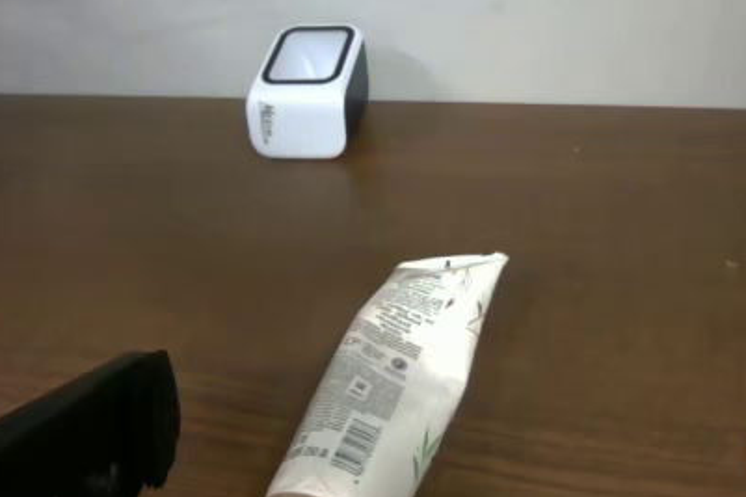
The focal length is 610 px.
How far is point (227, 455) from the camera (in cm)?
28.4
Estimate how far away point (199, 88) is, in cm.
69.6
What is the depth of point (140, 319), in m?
0.372
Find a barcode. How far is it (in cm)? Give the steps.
Pixel: (359, 440)
Endpoints: (345, 469), (367, 424)
Apparent size = sqrt((367 - 345)^2 + (469 - 424)^2) = 50 px
True size ≈ 2.0 cm
Depth = focal length * true size / apparent size = 610 * 2.0 / 50 = 24.4 cm
